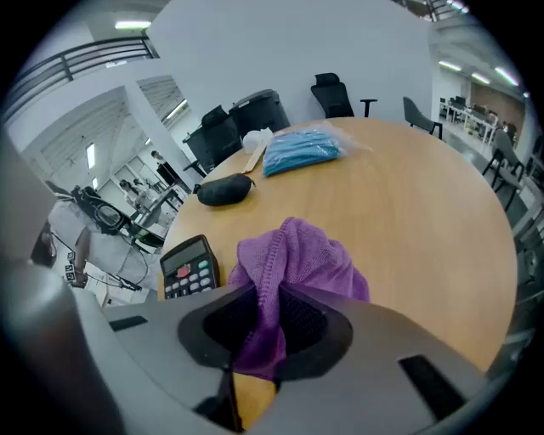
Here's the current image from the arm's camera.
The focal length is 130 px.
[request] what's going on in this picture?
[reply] a gripper is holding a purple cloth over a round wooden table in an office, with a few other items on the table.
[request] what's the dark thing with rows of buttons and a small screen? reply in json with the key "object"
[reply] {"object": "calculator"}
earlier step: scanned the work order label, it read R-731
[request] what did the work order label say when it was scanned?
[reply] the work order label read R-731.
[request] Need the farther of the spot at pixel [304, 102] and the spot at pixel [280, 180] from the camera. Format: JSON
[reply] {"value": "spot at pixel [304, 102]"}
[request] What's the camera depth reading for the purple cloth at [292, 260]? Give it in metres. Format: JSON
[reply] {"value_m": 0.108}
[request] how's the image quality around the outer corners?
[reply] dark, with fisheye vignetting
